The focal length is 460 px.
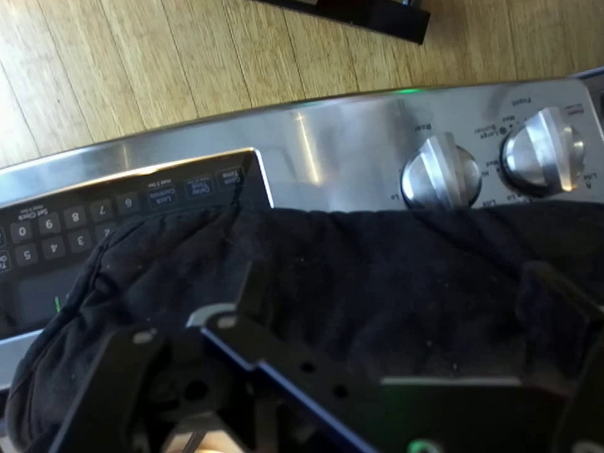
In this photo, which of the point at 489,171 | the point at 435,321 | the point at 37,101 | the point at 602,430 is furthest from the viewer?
the point at 37,101

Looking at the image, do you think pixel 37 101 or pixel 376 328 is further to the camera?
pixel 37 101

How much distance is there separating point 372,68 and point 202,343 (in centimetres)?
110.0

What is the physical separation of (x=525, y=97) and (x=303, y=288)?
0.21 meters

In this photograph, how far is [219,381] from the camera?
0.372 feet

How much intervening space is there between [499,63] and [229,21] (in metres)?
0.66

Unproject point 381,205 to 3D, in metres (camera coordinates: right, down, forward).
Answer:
(0.054, -0.014, 0.315)

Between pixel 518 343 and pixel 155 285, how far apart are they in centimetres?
18.3

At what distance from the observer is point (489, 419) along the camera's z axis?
0.09 m

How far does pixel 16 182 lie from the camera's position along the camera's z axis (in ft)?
1.05

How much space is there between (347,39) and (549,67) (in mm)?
506

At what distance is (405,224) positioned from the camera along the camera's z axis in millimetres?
258

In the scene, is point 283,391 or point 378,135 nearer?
point 283,391

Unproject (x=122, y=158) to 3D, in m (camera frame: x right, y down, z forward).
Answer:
(-0.124, -0.047, 0.320)

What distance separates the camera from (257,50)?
1.09 metres

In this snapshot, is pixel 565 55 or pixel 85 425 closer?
pixel 85 425

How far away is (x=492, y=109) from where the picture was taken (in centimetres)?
31.5

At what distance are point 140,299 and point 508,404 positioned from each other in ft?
0.66

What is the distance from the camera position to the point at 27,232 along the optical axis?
317mm

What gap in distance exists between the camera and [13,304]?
314 millimetres

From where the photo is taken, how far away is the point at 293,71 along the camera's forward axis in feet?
3.64

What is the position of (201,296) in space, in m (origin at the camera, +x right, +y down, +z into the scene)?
(-0.054, 0.037, 0.246)

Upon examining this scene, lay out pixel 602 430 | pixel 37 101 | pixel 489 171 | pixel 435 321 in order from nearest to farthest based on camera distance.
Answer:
pixel 602 430 < pixel 435 321 < pixel 489 171 < pixel 37 101
